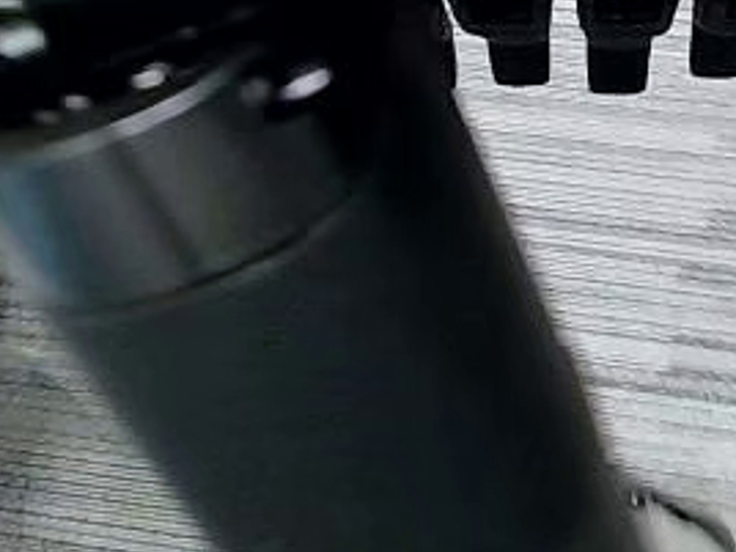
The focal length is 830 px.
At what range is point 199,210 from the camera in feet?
0.195

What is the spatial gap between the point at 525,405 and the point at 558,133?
63.8 centimetres

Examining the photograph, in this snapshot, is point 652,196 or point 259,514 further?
point 652,196

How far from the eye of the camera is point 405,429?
70mm

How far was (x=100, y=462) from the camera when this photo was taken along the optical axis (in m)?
0.704

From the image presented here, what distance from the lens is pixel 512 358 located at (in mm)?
73

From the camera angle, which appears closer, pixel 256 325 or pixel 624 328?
pixel 256 325

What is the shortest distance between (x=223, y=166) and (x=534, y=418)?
0.037m

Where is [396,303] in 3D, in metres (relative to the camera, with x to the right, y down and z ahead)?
(0.002, 0.002, 0.065)

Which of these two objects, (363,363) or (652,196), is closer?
(363,363)

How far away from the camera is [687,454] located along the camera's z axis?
0.578 m

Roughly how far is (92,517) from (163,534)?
57 millimetres

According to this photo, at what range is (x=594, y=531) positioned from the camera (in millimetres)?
85

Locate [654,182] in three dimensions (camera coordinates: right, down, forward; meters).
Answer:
(0.233, -0.077, 0.646)

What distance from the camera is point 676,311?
61.0cm

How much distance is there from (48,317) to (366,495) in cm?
2.8

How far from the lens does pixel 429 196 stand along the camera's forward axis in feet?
0.213

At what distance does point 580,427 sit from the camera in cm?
8.3

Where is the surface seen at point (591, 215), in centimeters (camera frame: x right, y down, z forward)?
(18.1, -4.9, 65.2)
